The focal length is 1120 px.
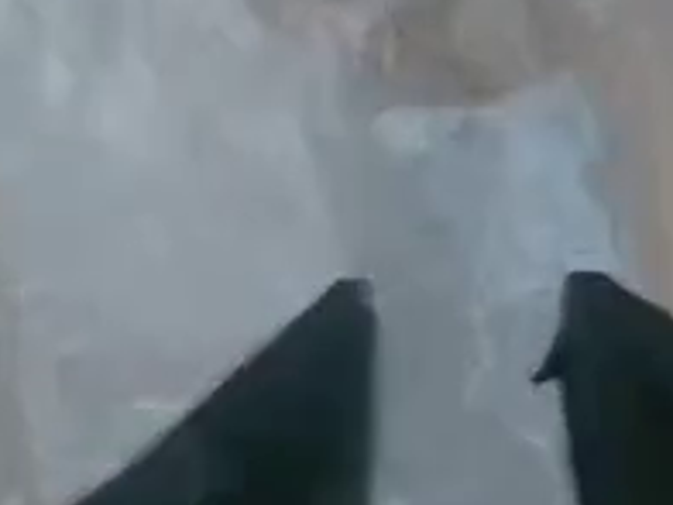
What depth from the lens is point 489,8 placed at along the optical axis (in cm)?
27.4

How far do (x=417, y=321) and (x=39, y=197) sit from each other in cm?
8.4

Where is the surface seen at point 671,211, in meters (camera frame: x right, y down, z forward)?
(0.082, -0.010, 0.270)

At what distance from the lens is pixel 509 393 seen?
0.803 ft

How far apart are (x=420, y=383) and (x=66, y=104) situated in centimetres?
9.6

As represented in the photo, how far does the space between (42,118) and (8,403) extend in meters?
0.060

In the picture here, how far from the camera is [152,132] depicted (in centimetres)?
24.1

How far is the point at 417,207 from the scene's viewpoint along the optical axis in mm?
252

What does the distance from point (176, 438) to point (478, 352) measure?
0.587 feet

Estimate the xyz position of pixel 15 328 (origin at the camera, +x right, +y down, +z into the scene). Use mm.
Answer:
(-63, 14, 221)

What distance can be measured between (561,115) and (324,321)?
0.191 meters

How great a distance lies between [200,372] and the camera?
229 millimetres

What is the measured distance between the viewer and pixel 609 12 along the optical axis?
284mm

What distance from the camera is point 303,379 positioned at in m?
0.081

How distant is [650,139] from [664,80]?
1.8cm

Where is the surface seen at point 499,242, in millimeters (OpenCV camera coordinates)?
(37, -3, 255)

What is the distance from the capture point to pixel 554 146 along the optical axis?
10.51 inches

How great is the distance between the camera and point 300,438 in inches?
2.86
